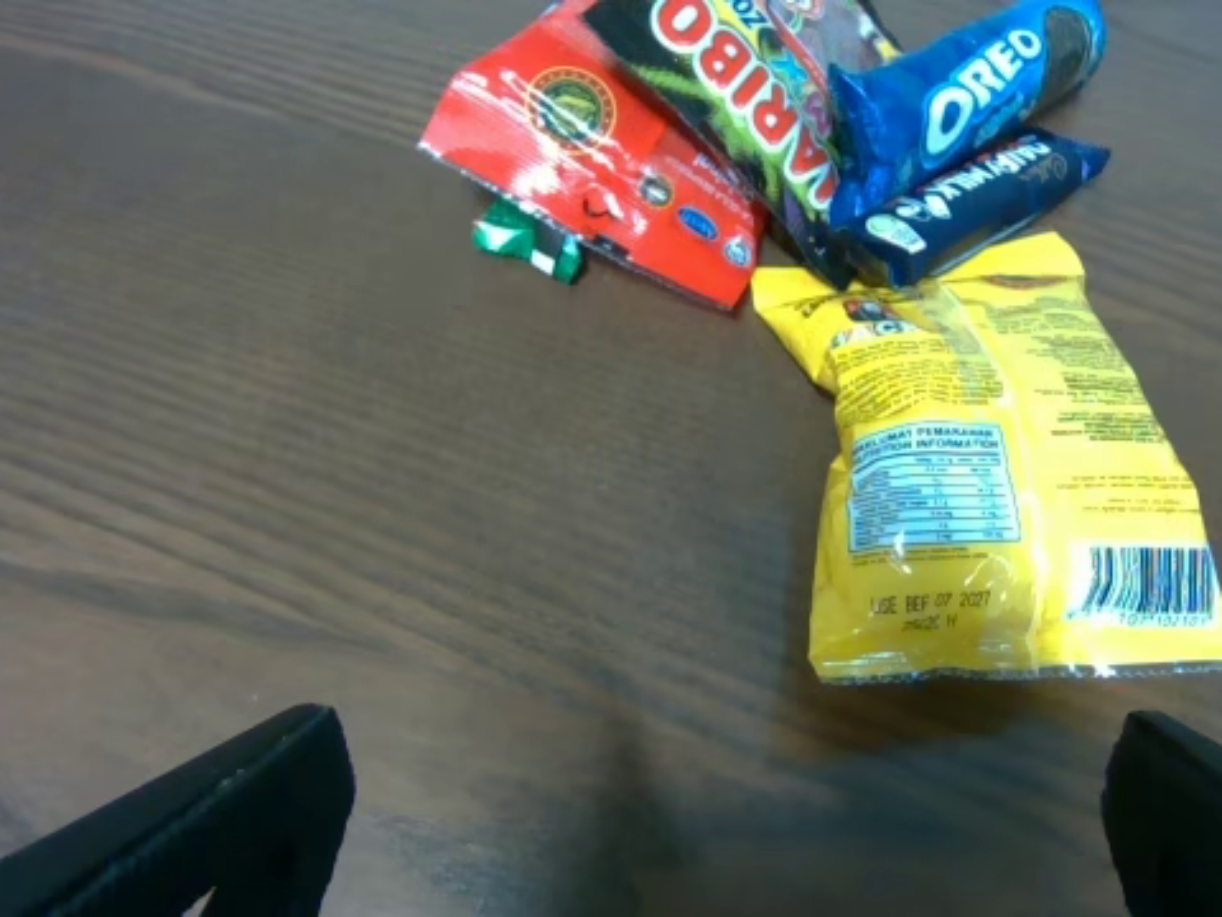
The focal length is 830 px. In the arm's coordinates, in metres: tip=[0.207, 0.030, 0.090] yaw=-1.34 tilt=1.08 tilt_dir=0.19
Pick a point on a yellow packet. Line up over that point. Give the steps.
Yellow packet: at (1017, 559)
Going straight down, the gripper lands at: (670, 893)
Error right in the picture: about 0.076 m
Error up in the picture: about 0.066 m
Picture right, in the arm's axes = (cos(yaw), sin(yaw)) = (cos(-1.34), sin(-1.34)) = (0.229, -0.973)
Picture up, in the arm's axes = (-sin(yaw), cos(yaw)) = (0.973, 0.229)
Move = error right * picture right + error up * picture up = 0.076 * (0.229, -0.973) + 0.066 * (0.973, 0.229) = (0.082, -0.059) m
Goal = tip + move = (0.207, 0.030) + (0.082, -0.059) = (0.289, -0.029) m
Length of the move = sqrt(0.082^2 + (-0.059)^2) = 0.101 m
Already lined up (within 0.02 m)? 0.101 >= 0.02, so no
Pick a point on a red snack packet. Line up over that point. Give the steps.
Red snack packet: at (543, 126)
Going straight down, the gripper lands at: (670, 893)
Error right in the picture: about -0.053 m
Error up in the picture: about 0.212 m
Picture right, in the arm's axes = (cos(yaw), sin(yaw)) = (cos(-1.34), sin(-1.34)) = (0.229, -0.973)
Picture up, in the arm's axes = (-sin(yaw), cos(yaw)) = (0.973, 0.229)
Move = error right * picture right + error up * picture up = -0.053 * (0.229, -0.973) + 0.212 * (0.973, 0.229) = (0.194, 0.100) m
Goal = tip + move = (0.207, 0.030) + (0.194, 0.100) = (0.401, 0.130) m
Length of the move = sqrt(0.194^2 + 0.100^2) = 0.218 m
Already lined up (within 0.02 m)? 0.218 >= 0.02, so no
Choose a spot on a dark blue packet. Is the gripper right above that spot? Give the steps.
Dark blue packet: at (978, 205)
Going straight down, the gripper lands at: (670, 893)
Error right in the picture: about 0.096 m
Error up in the picture: about 0.213 m
Picture right, in the arm's axes = (cos(yaw), sin(yaw)) = (cos(-1.34), sin(-1.34)) = (0.229, -0.973)
Picture up, in the arm's axes = (-sin(yaw), cos(yaw)) = (0.973, 0.229)
Move = error right * picture right + error up * picture up = 0.096 * (0.229, -0.973) + 0.213 * (0.973, 0.229) = (0.229, -0.045) m
Goal = tip + move = (0.207, 0.030) + (0.229, -0.045) = (0.436, -0.015) m
Length of the move = sqrt(0.229^2 + (-0.045)^2) = 0.233 m
Lined up (within 0.02 m)? 0.233 >= 0.02, so no
